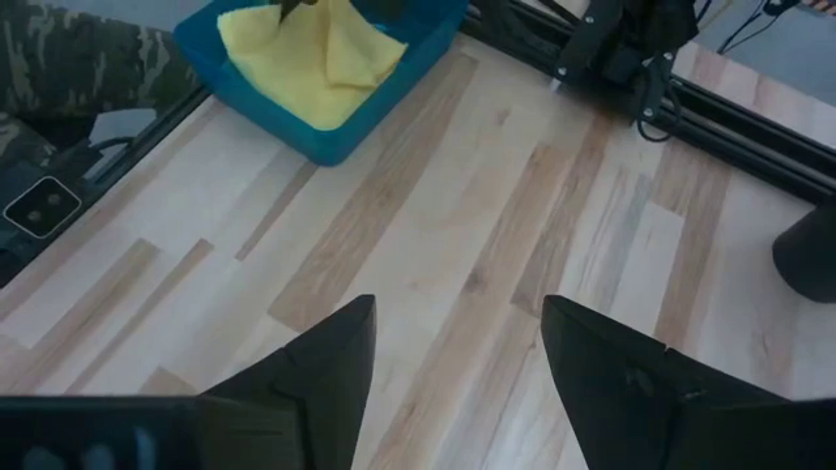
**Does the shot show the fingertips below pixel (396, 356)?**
No.

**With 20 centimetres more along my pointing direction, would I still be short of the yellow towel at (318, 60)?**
Yes.

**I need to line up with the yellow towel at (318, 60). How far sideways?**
Left: 113 millimetres.

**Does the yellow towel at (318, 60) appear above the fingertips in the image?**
Yes.

